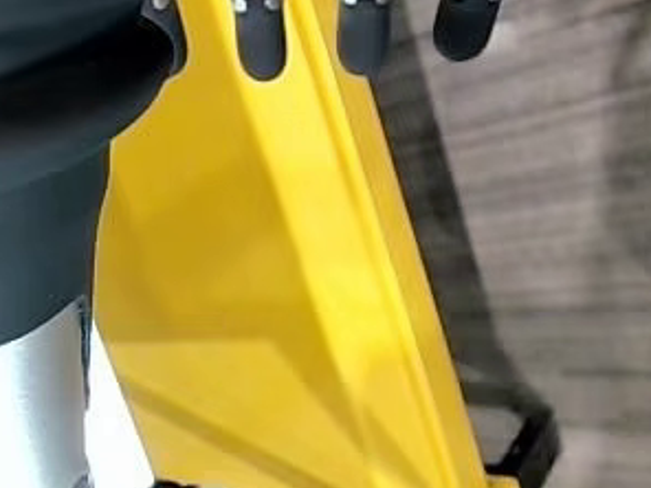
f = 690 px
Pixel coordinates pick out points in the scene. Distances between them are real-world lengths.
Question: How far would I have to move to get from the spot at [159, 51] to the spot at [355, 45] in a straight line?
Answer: 124 mm

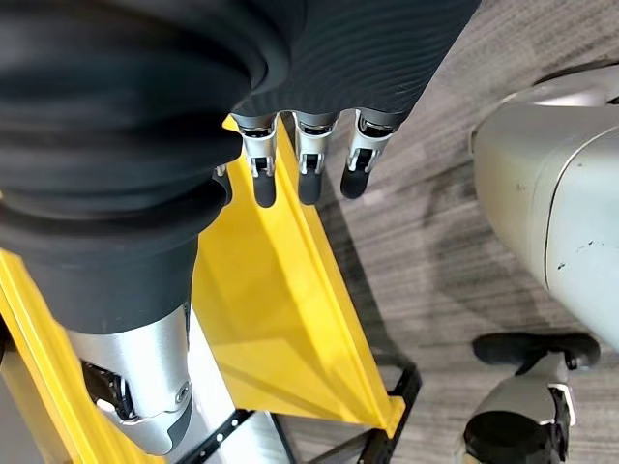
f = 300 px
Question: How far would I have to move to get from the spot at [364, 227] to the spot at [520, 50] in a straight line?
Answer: 362 mm

